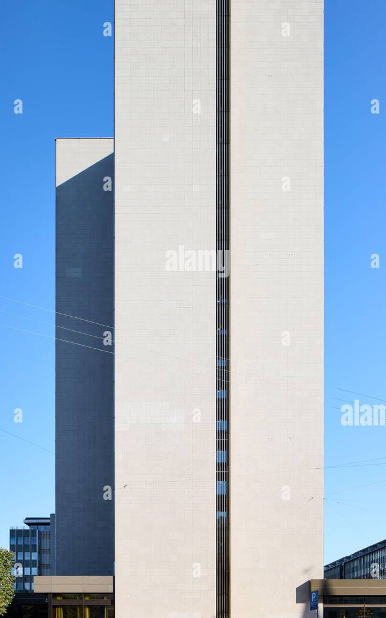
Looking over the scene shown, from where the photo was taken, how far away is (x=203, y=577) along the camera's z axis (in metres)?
66.0

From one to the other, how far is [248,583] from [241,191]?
31227 mm

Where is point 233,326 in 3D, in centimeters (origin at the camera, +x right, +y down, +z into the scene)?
(328, 142, 7035)

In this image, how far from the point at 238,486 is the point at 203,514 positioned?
3690 millimetres

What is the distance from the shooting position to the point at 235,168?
7161 cm

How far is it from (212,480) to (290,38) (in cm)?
3719

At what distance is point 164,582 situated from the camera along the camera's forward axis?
65934 millimetres

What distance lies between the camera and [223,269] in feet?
231

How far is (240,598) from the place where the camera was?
67.2 m

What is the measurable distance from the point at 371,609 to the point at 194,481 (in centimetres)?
1617

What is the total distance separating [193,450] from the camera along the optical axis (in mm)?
67767

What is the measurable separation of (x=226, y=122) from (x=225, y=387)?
21.9 m

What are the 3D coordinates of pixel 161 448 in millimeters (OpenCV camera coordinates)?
(-2453, 10903, 67841)

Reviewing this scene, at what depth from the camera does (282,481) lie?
227ft

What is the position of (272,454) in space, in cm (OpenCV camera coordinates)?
(633, 1162, 6962)

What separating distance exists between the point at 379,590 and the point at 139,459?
2064cm

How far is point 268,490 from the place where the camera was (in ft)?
226

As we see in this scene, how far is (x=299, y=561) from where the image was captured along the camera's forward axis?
223 ft
